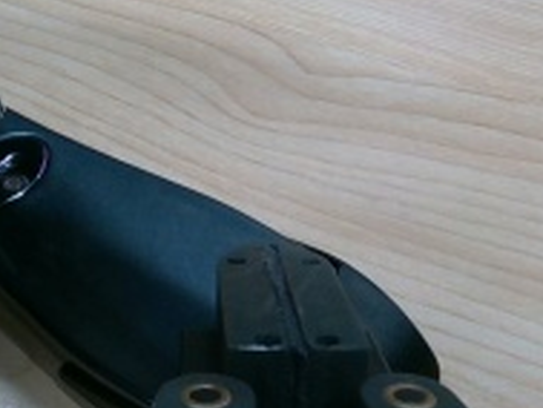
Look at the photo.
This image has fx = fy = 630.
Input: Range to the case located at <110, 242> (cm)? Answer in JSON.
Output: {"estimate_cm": 12.7}
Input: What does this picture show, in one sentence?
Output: It's a close view of a black gripper in front of a long, dark curved object, with a pale wood-grain surface behind.
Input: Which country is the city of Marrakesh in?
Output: Morocco
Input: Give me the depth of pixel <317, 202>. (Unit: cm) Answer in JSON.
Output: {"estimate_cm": 15.7}
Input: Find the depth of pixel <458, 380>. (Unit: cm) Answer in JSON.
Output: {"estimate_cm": 12.3}
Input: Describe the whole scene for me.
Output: A long, dark curved object with a smooth hollow-looking surface lies across the lower left, on or over a light wood-grain surface. In front of it are black gripper parts with small holes and two brass-coloured rings at the bottom edge. A shiny dark round part shows at the left edge.
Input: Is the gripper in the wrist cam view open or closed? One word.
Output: Closed
